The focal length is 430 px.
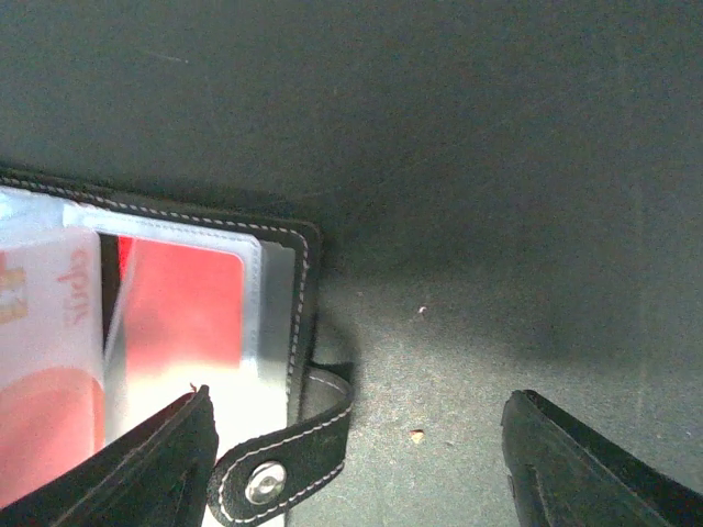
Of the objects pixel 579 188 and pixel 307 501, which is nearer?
pixel 579 188

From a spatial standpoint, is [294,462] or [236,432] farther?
[236,432]

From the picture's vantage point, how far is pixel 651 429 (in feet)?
0.362

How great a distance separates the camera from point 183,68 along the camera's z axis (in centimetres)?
11.1

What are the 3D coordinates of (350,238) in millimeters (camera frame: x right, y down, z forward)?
(1, -7, 113)

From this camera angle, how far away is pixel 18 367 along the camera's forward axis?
103 millimetres

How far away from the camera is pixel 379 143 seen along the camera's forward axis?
107mm

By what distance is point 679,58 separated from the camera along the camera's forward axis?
0.301ft

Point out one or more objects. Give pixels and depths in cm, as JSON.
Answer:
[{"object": "snap strap", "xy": [287, 467], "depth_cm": 9.8}]

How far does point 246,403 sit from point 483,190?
88 mm

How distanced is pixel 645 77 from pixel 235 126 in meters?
0.097

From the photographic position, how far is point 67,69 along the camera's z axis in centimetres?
11.7

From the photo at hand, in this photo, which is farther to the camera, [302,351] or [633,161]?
[302,351]

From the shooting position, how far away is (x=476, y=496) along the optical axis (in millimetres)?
124

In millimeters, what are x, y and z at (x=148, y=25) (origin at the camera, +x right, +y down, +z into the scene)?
(-52, -62, 111)

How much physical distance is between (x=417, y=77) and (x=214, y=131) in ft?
0.177

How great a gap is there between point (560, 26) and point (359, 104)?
0.048m

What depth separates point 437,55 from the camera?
10.0 centimetres
